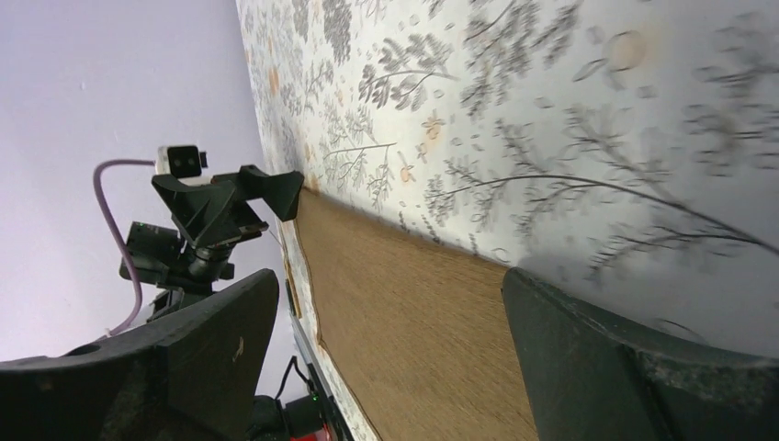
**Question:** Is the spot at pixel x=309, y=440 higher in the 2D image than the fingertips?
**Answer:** No.

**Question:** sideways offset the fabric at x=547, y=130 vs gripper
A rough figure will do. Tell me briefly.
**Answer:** About 5 cm right, I think.

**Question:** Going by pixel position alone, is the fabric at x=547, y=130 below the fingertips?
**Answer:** No.

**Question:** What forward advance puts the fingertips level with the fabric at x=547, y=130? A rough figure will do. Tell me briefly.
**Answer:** Estimated 2 cm.

